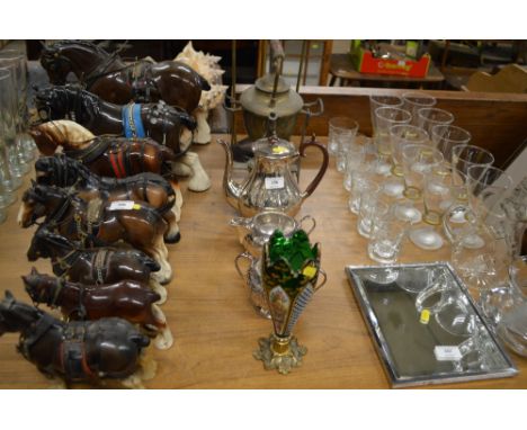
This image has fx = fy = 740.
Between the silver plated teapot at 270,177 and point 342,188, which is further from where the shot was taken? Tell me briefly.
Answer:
The farther one is point 342,188.
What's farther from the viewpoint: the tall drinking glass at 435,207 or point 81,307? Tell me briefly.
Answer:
It's the tall drinking glass at 435,207.
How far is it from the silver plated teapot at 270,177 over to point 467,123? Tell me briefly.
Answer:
About 0.77 m.
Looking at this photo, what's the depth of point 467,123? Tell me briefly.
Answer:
Depth: 1.96 m.
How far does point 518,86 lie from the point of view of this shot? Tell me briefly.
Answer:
It's about 2.09 m away.
